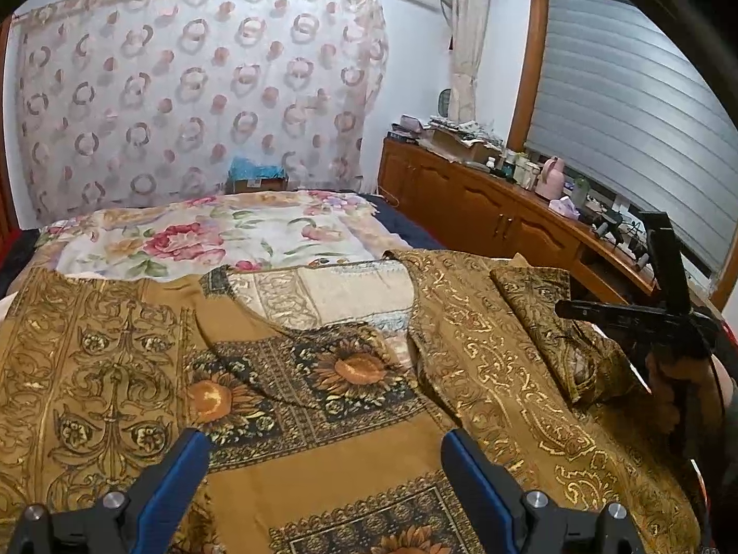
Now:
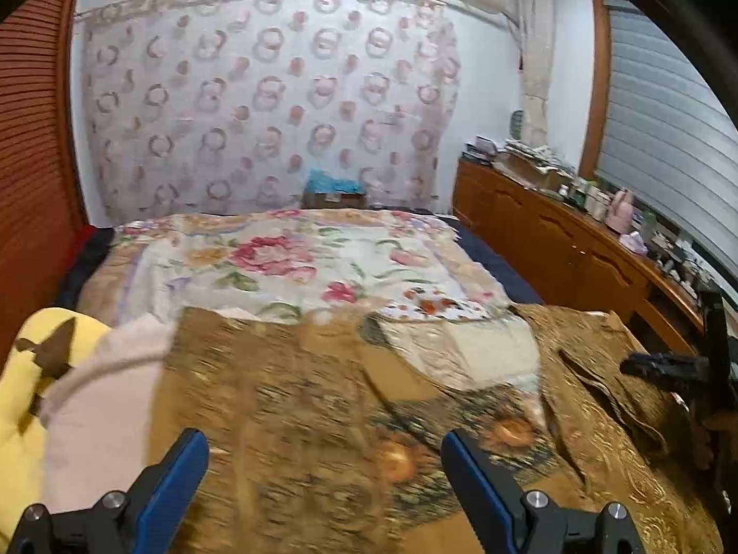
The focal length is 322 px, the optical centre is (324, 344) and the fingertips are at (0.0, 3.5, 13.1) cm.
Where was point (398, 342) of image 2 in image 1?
[241, 289]
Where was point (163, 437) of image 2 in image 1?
out of view
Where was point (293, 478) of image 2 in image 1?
[99, 413]
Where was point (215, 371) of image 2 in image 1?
[48, 320]
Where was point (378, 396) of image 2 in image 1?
[204, 338]
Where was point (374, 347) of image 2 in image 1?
[214, 296]
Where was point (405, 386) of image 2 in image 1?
[238, 329]
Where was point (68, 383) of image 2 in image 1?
out of view
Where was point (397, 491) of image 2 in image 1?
[208, 432]
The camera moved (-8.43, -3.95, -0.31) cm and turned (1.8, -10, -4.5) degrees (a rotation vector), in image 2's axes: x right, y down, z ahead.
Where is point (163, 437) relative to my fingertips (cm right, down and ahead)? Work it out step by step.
Match in image 1: out of view, so can't triangulate
Depth by eye ~ 13.6 cm
Right of the camera ~ -7.7 cm
Down from the camera ~ 4.5 cm
Offset = (right, down, depth) - fingertips = (-7.7, 4.5, 13.6) - (0.0, 3.5, 13.1) = (-7.7, 1.0, 0.5) cm
If I closed now, would that point be between the fingertips? no
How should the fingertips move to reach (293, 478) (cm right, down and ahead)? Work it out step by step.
Match in image 1: (99, 413)
Lens distortion: too large to triangulate
Depth by eye ~ 16.2 cm
Right of the camera ~ -1.7 cm
Down from the camera ~ 7.2 cm
Offset = (right, down, depth) - fingertips = (-1.7, 7.2, 16.2) - (0.0, 3.5, 13.1) = (-1.7, 3.7, 3.1) cm
If I closed now, would that point be between the fingertips? no
